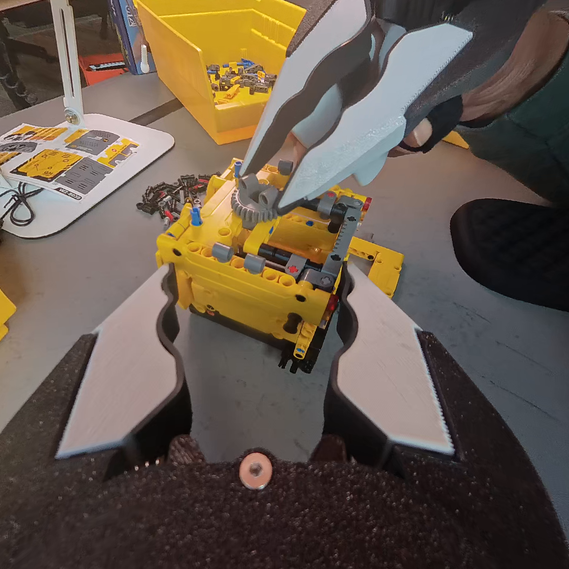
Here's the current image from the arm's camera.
### Which is farther from the spot the photo was taken from, the point at <106, 171> or the point at <62, 361>? Reply in plain English.
Probably the point at <106, 171>.

### Which is farther from the spot the photo was taken from, the point at <437, 32> or the point at <224, 318>? Reply in plain English.
Probably the point at <224, 318>.

### Which is farther from the spot the photo was taken from, the point at <333, 109> or the point at <187, 324>? Reply in plain English.
Probably the point at <187, 324>.

